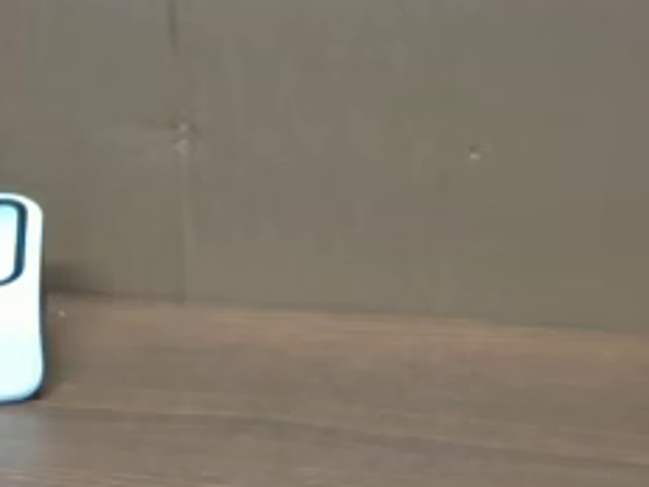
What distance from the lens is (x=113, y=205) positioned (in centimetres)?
64.3

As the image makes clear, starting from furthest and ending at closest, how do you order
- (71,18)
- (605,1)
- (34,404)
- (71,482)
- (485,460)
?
(71,18)
(605,1)
(34,404)
(485,460)
(71,482)

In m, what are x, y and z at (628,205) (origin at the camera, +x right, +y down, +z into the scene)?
(0.194, -0.023, 0.597)

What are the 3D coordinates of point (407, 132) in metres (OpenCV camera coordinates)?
(0.052, -0.070, 0.601)

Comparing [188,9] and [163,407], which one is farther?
[188,9]

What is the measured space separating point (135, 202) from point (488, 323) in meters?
0.260

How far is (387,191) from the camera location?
0.615m

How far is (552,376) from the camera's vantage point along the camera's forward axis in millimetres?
558

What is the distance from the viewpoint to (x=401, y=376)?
0.556 m

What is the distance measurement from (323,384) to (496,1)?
0.253 meters

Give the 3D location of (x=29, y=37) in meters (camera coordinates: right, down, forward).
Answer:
(-0.198, -0.136, 0.613)

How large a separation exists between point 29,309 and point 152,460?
11.5 cm

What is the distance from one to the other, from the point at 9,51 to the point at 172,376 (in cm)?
25.1

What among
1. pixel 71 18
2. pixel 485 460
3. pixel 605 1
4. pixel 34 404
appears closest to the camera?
pixel 485 460

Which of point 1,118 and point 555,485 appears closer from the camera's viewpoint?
point 555,485

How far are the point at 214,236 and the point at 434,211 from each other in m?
0.154

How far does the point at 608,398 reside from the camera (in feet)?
1.759

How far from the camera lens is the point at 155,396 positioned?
52.0cm

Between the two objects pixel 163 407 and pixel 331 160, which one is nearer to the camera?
pixel 163 407

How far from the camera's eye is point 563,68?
0.576 meters

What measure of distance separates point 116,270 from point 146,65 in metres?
0.149

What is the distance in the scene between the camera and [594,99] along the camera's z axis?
1.901ft

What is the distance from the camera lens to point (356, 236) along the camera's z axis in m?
0.627
